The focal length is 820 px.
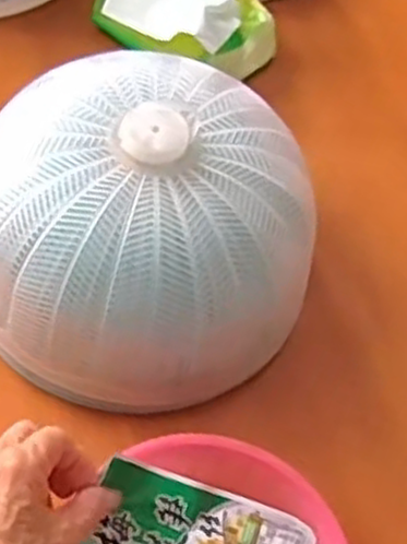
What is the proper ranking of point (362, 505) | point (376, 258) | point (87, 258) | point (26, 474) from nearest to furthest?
point (26, 474), point (87, 258), point (362, 505), point (376, 258)

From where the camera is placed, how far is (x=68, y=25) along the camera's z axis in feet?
2.44

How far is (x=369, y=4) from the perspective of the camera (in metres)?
0.80

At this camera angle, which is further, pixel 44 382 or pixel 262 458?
pixel 44 382

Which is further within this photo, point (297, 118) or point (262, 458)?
point (297, 118)

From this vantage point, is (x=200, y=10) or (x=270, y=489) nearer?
(x=270, y=489)

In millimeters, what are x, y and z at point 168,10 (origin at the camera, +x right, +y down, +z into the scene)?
(-28, -206, 660)

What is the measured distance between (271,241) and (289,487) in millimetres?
148

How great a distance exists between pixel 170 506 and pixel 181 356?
89 millimetres

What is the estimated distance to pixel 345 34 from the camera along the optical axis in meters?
0.77

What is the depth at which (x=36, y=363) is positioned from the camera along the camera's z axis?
52.1cm

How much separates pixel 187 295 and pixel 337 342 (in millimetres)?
165

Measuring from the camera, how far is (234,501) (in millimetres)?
498

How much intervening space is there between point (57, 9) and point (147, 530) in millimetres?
490

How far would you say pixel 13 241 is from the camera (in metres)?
0.49

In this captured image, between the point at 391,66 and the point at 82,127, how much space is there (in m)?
0.35

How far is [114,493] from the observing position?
0.45 m

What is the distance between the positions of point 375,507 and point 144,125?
0.919 feet

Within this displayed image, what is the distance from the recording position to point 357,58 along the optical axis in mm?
748

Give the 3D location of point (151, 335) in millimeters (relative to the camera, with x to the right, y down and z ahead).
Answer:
(-31, 38, 487)

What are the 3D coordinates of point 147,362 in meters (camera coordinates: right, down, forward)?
(-0.034, 0.055, 0.502)

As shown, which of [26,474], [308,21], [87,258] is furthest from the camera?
[308,21]

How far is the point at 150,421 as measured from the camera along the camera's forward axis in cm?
54.8
